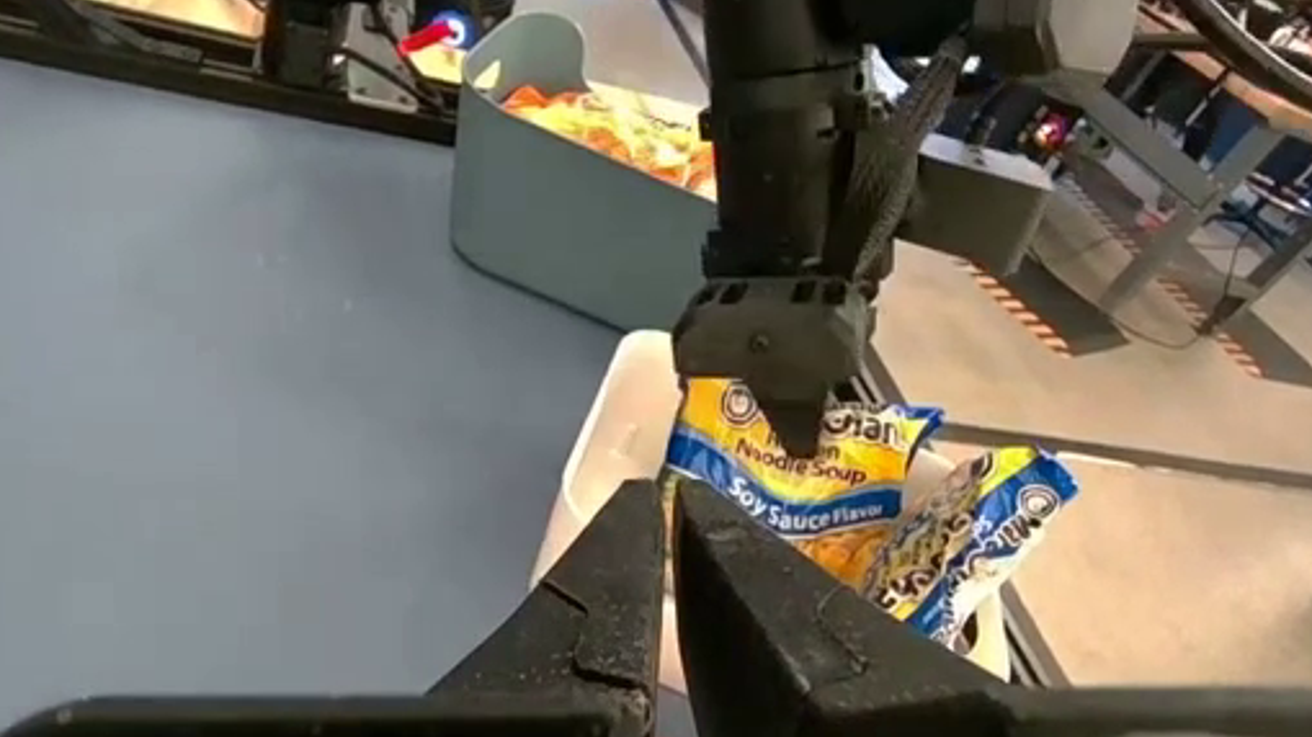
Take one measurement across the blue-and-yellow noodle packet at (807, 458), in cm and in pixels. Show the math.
Actual size ~ 11.2 cm
Endpoints: (683, 403), (900, 499)
Size in the image = sqrt((900 - 683)**2 + (499 - 403)**2) = 237 px
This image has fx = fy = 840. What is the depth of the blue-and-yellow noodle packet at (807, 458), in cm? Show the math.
Depth = focal length * actual size / size in the image = 840 * 11.2 / 237 = 39.7 cm
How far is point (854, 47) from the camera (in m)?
0.266
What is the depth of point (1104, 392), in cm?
251.0
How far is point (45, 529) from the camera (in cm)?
32.5
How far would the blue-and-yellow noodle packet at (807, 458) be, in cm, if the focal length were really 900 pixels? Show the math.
Depth = focal length * actual size / size in the image = 900 * 11.2 / 237 = 42.5 cm
